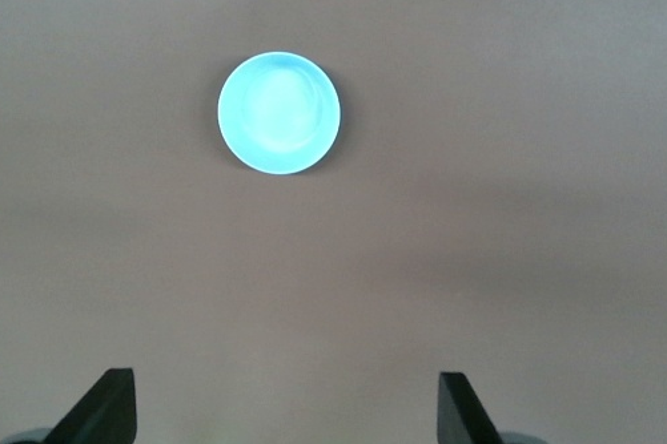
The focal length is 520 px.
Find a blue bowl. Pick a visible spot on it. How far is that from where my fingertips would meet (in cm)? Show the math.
Where the fingertips would meet: pixel (291, 383), depth ≈ 16.4 cm
Blue bowl: pixel (280, 114), depth ≈ 54.5 cm
Ahead = object depth - fingertip depth = 54.5 - 16.4 = 38.1 cm
Right of the fingertips ≈ -3.7 cm
Down from the fingertips ≈ -14.6 cm
Total distance = √(ahead² + right² + down²) = √(38.1² + (-3.7)² + (-14.6)²) = 41.0 cm
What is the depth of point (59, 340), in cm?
62.3
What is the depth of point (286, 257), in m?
0.594
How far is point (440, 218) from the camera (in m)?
0.582
